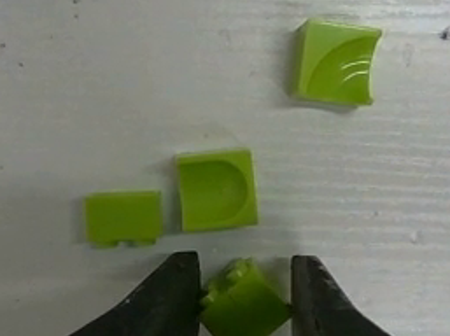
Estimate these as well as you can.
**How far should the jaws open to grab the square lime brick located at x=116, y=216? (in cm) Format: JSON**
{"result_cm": 1.0}

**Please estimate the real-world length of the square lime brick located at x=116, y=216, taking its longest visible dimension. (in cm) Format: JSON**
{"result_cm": 1.6}

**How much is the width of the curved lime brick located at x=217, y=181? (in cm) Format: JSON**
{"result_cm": 1.6}

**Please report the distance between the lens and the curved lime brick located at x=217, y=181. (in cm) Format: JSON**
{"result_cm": 14.3}

